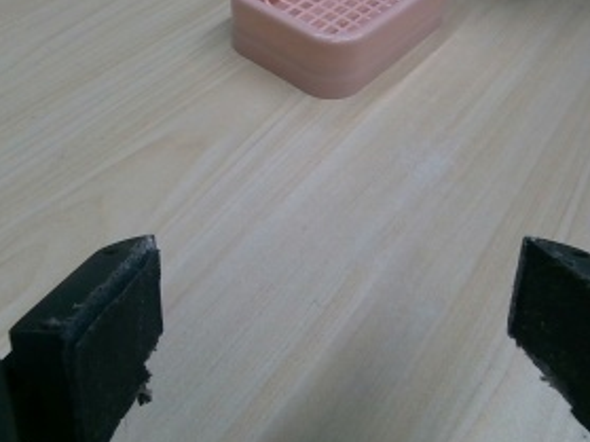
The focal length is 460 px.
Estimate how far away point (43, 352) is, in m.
0.06
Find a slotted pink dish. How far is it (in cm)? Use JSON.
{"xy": [314, 41], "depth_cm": 22.7}
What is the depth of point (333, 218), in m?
0.21
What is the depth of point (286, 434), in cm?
15.8
